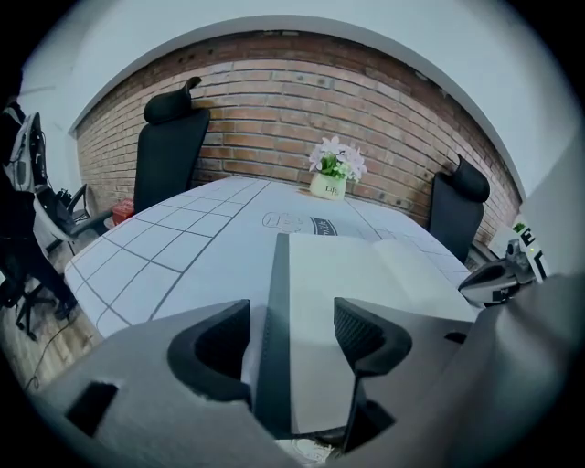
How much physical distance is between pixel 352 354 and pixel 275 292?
3.18 inches

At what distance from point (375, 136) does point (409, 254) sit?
1.779 ft

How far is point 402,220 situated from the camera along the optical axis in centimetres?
43.3

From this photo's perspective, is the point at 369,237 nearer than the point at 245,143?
Yes

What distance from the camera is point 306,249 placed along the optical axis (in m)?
0.192

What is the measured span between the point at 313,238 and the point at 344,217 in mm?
157

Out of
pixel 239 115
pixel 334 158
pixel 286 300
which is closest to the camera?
pixel 286 300

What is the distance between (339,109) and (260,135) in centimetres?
34.6

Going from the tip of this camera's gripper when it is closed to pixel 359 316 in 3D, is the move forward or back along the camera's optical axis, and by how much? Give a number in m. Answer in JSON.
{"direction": "back", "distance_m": 0.047}

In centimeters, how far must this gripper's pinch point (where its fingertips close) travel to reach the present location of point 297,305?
1.4

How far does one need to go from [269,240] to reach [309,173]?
19.02 inches

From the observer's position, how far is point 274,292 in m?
0.123

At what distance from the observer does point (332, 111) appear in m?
0.439

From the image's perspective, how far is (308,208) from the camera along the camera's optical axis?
1.101ft

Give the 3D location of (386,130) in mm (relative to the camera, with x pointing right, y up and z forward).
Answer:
(404, 446, 445)

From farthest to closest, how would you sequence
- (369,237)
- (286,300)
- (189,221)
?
1. (369,237)
2. (189,221)
3. (286,300)

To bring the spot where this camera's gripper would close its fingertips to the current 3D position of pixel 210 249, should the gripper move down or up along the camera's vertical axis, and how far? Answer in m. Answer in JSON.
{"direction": "up", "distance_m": 0.032}

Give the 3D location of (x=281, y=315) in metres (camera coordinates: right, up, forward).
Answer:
(-0.010, -0.069, 0.104)

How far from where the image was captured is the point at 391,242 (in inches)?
9.03

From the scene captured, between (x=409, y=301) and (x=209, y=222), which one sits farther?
(x=209, y=222)

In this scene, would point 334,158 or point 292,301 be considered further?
point 334,158

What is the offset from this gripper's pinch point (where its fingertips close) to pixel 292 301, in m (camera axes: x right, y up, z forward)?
(-0.009, -0.009, 0.008)

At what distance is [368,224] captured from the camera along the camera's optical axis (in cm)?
32.4

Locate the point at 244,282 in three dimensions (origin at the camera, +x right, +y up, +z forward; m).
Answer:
(-0.047, -0.049, 0.126)

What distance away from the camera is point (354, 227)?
0.291m

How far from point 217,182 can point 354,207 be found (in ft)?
1.558

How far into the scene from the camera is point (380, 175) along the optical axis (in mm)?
546
